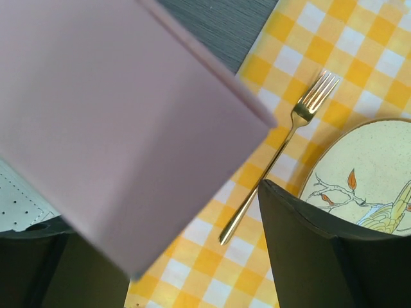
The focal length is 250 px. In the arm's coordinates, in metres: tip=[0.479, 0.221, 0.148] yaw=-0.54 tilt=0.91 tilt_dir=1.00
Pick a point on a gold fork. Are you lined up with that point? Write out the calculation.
Gold fork: at (304, 113)
Where the gripper would land, going straight down: (199, 173)
Offset right in the image: about 0.113 m
Offset up in the image: about 0.066 m
Image right, in the arm's axes = (cos(yaw), sin(yaw)) = (cos(-0.54), sin(-0.54)) = (0.858, -0.514)
Image up, in the arm's axes = (-sin(yaw), cos(yaw)) = (0.514, 0.858)
Move = offset right * image right + offset up * image up = 0.113 * (0.858, -0.514) + 0.066 * (0.514, 0.858) = (0.131, -0.001) m
New position = tip + move = (0.479, 0.221) + (0.131, -0.001) = (0.610, 0.220) m
Length of the move = sqrt(0.131^2 + (-0.001)^2) = 0.131 m
Lined up (within 0.02 m)? 0.131 >= 0.02, so no
